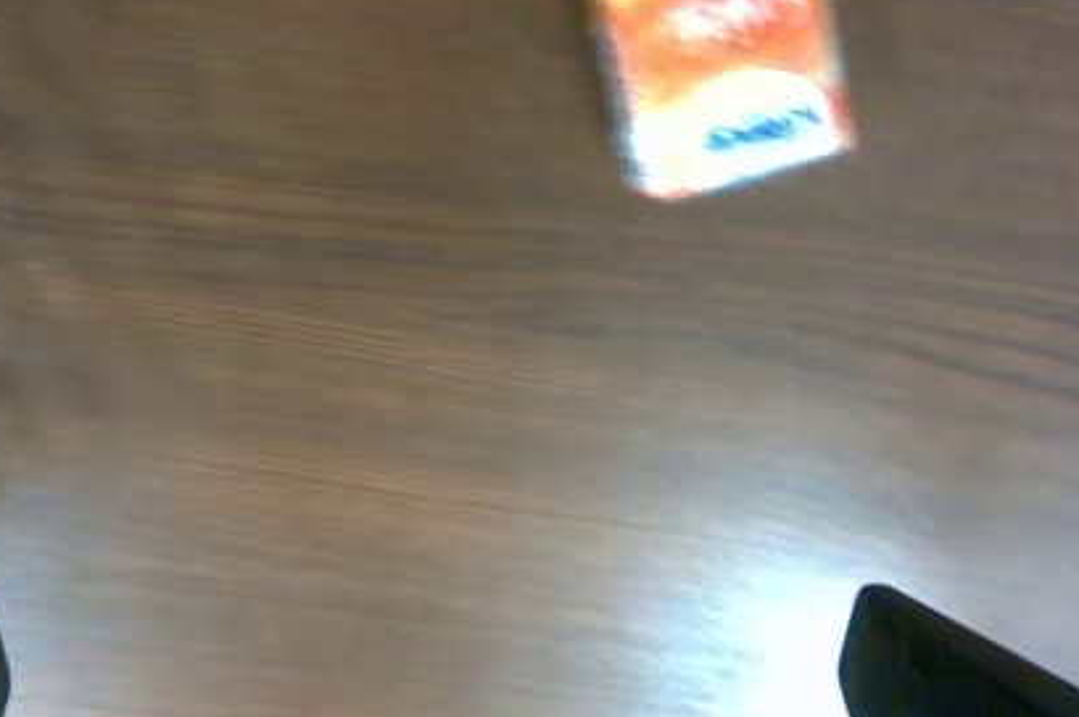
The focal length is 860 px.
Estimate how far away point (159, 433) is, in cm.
27.7
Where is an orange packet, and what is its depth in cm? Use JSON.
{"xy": [710, 9], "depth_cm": 21.3}
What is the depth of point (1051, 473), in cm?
27.7
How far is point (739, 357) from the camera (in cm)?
26.8
